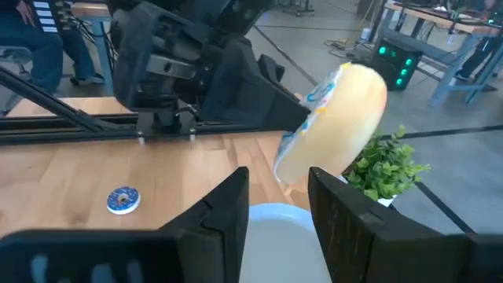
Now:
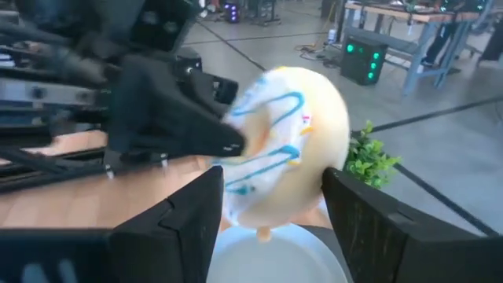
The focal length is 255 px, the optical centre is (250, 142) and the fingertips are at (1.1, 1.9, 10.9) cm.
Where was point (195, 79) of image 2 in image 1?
[265, 62]
